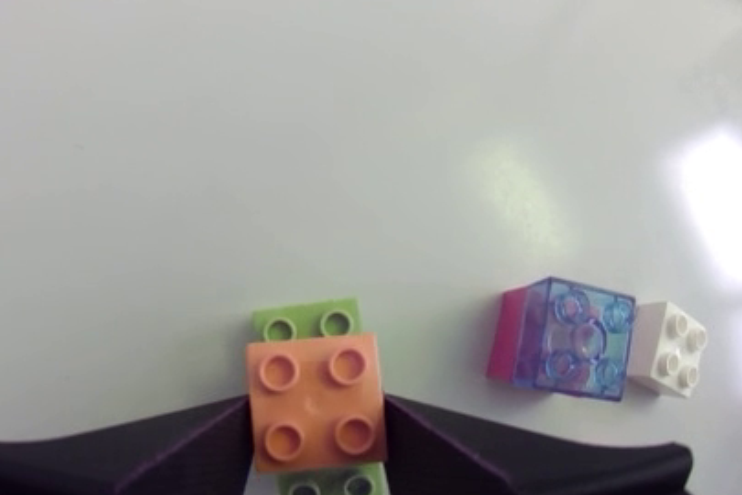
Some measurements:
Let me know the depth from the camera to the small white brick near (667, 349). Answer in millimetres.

116 mm

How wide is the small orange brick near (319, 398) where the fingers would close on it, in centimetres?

3 cm

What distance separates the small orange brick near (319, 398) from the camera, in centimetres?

10 cm

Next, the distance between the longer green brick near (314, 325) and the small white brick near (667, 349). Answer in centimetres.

14 cm

